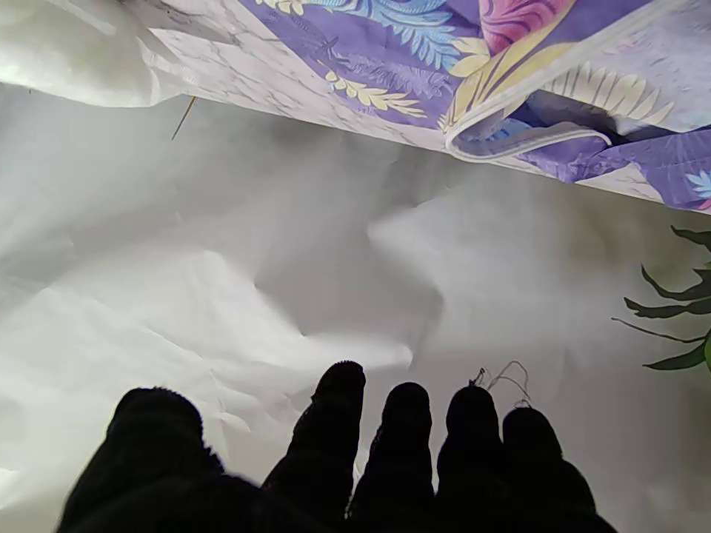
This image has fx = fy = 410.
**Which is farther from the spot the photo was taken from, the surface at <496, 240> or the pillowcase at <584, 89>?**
The surface at <496, 240>.

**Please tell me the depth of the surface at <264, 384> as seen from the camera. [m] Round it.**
0.80 m.

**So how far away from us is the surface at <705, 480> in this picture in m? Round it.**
0.55 m.

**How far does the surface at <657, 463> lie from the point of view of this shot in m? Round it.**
0.57 m.

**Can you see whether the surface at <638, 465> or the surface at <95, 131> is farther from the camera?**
The surface at <95, 131>.

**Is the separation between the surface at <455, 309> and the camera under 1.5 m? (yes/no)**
Yes.

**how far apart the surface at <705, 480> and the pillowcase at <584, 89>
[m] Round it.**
0.65 m.

